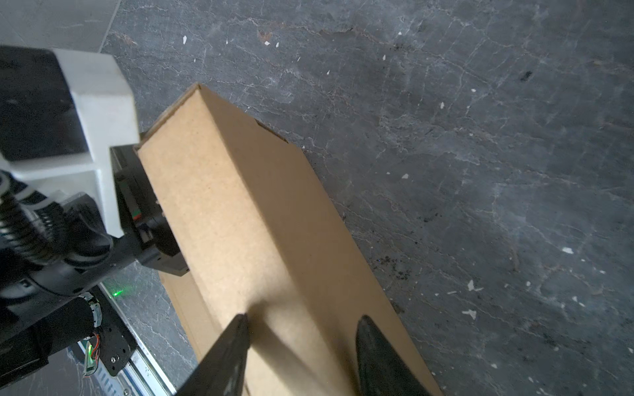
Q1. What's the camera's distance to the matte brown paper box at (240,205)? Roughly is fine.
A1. The image puts the matte brown paper box at (240,205) at a depth of 90 millimetres.

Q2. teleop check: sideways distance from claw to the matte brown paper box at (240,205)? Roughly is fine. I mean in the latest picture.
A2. To be in line with the matte brown paper box at (240,205), the fingertips should slide 24 millimetres left.

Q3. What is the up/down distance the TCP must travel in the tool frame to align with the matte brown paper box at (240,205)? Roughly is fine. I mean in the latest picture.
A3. Looking through the wrist camera, the vertical separation between the gripper's forward line and the matte brown paper box at (240,205) is 44 millimetres up.

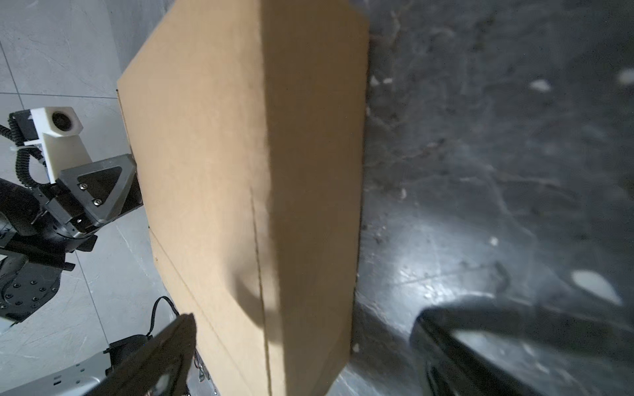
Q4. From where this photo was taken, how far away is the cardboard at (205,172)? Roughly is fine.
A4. The cardboard at (205,172) has a depth from the camera of 96 millimetres.

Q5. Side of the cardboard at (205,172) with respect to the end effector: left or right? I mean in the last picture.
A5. Measured against the claw, the cardboard at (205,172) lies left.

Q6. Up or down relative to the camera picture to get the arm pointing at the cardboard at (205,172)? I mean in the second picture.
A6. In the gripper's camera frame, the direction toward the cardboard at (205,172) is up.

